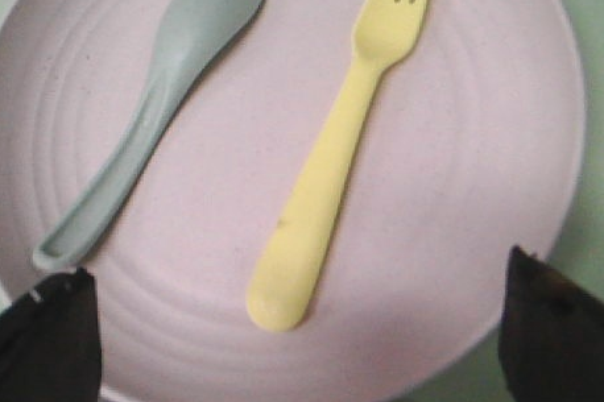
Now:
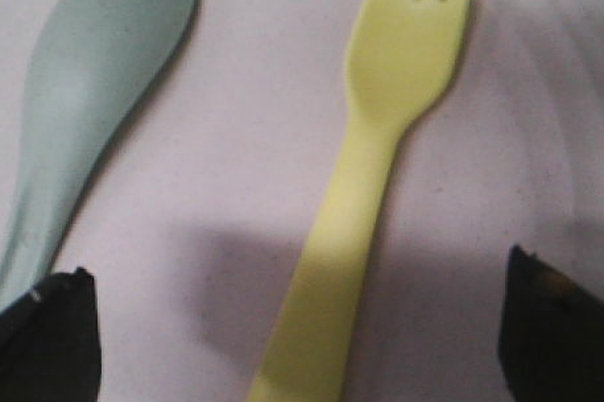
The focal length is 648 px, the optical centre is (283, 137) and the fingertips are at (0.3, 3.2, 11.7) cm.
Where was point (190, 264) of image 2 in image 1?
[248, 143]
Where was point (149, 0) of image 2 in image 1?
out of view
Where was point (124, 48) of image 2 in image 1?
[218, 17]
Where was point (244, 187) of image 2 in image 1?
[285, 102]
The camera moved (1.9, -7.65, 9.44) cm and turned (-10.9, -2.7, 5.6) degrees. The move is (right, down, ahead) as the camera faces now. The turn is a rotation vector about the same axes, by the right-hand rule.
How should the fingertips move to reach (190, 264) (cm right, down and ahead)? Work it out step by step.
Match in image 1: (248, 143)
Lens distortion: small
Corrected for the turn = (248, 143) rotated by (10.9, 2.7, -5.6) degrees = (273, 21)
Parallax in y = 21 - 264 = -243 px
Pixels from centre = 21 - 137 = -116 px
Depth = (focal length × move down - pixels from centre × move ahead) / parallax = (648 × (-7.65) - (-116) × 9.44) / (-243) = (-4957.2 - (-1095.04)) / (-243) = -3862.16 / (-243) = 15.9 cm
Right of the camera = (x - centre x) × depth / focal length = (190 - 283) × 15.9 / 648 = -2.3 cm
Down from the camera = (y - centre y) × depth / focal length = (264 - 137) × 15.9 / 648 = 3.1 cm
Offset = (right, down, depth) - fingertips = (-2.3, 3.1, 15.9) - (0.3, 3.2, 11.7) = (-2.6, -0.1, 4.2) cm
Between the fingers? no
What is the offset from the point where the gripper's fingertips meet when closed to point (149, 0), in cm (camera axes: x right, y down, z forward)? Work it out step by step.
Match in image 1: out of view, so can't triangulate
Estimated depth ≈ 16.3 cm
Right of the camera = (x - centre x) × depth / focal length = (149 - 283) × 16.3 / 648 = -3.4 cm
Down from the camera = (y - centre y) × depth / focal length = (0 - 137) × 16.3 / 648 = -3.4 cm
Offset = (right, down, depth) - fingertips = (-3.4, -3.4, 16.3) - (0.3, 3.2, 11.7) = (-3.7, -6.6, 4.6) cm
Between the fingers? no
